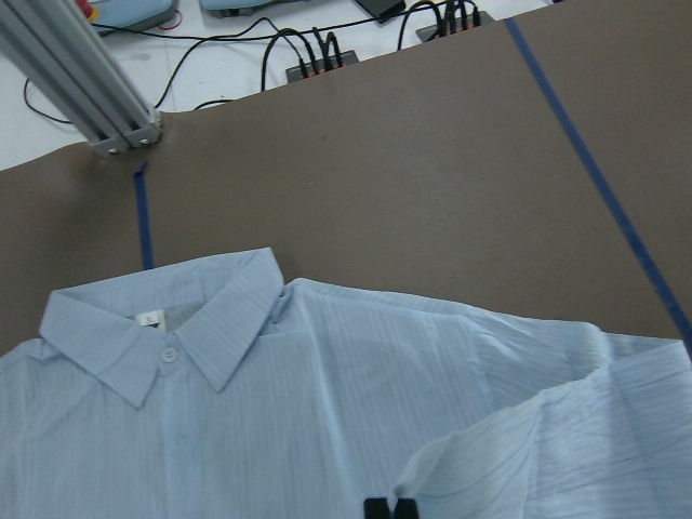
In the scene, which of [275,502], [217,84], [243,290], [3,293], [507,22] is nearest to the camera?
[275,502]

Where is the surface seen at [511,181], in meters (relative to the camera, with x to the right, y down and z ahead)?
(0.143, -0.067, 0.435)

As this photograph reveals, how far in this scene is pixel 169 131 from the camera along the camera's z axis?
50.7 cm

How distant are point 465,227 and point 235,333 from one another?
21.1 cm

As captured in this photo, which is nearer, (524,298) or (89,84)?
(524,298)

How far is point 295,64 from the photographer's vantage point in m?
0.663

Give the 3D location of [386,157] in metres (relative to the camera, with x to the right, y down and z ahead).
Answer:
(0.036, -0.093, 0.462)

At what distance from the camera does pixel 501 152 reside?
448 millimetres

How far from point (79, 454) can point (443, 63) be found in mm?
474

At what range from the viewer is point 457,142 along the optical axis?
45.9 cm

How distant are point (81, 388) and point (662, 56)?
59.4cm

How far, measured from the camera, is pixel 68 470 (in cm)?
38.1

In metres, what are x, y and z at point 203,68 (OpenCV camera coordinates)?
(-0.197, -0.259, 0.685)

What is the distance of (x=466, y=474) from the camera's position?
0.759ft

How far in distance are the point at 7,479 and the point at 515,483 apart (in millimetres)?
378

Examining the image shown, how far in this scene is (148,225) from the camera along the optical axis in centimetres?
46.7

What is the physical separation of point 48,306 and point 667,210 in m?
0.530

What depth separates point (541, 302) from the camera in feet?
1.277

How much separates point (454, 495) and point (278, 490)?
17.0cm

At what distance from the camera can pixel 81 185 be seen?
0.496 meters

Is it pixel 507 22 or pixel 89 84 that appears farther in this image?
pixel 507 22

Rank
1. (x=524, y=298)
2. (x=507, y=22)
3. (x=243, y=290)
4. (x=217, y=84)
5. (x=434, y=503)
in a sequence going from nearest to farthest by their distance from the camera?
(x=434, y=503)
(x=524, y=298)
(x=243, y=290)
(x=507, y=22)
(x=217, y=84)

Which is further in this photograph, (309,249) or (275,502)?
(309,249)
